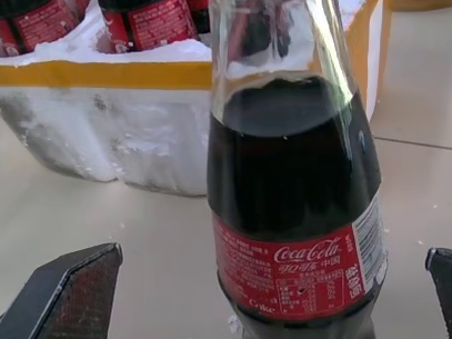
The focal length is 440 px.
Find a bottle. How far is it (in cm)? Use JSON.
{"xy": [297, 226], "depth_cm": 11.6}
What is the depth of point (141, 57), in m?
0.221
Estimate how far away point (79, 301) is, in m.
0.076
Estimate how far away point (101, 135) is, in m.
0.278
